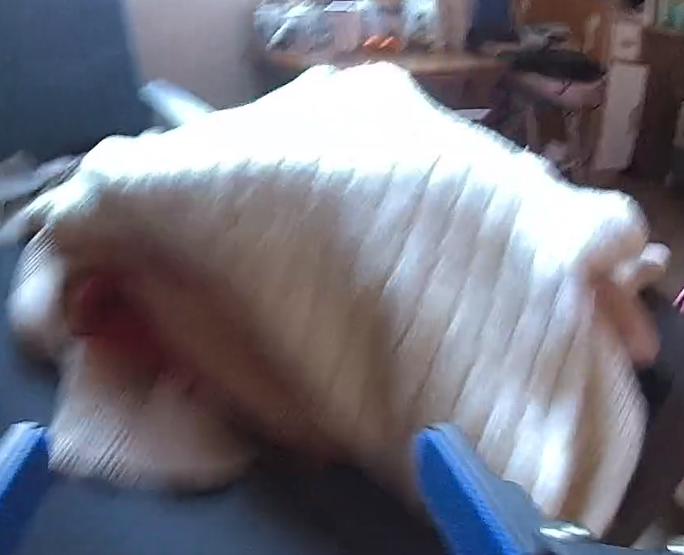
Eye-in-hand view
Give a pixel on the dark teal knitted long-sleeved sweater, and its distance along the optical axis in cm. Not visible.
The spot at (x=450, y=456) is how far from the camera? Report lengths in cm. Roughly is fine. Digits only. 10
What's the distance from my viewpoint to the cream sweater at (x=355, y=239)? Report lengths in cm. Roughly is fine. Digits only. 23
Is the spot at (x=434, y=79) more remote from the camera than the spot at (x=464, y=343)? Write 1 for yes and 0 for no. 1
